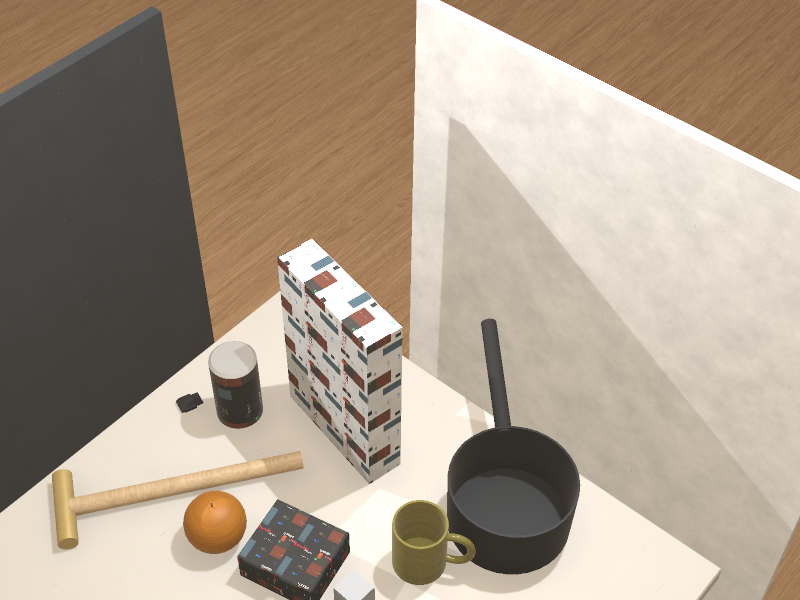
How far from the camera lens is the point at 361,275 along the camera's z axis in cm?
317.9

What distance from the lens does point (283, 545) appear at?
157.4 cm

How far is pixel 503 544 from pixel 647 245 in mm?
523

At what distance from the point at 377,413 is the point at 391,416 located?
0.034m

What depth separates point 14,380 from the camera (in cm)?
192.1

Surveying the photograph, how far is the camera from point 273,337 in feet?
6.131

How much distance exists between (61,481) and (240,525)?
0.264 m

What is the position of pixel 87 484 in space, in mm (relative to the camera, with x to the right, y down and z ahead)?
(-426, 252, 1691)

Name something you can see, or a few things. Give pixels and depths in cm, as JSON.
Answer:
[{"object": "box", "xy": [294, 553], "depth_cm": 156.6}]

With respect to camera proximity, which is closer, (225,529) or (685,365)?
(225,529)

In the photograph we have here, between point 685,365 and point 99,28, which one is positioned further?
point 99,28

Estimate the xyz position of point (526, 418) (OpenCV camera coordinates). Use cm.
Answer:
(23.5, 22.0, 230.6)

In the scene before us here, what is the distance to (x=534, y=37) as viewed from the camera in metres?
3.862

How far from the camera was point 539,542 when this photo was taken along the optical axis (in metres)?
1.551

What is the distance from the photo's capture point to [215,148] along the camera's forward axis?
3.502m

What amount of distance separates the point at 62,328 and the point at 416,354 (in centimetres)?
75.0

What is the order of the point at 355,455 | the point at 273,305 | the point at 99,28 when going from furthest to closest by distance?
the point at 99,28
the point at 273,305
the point at 355,455

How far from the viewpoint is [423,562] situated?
5.088ft
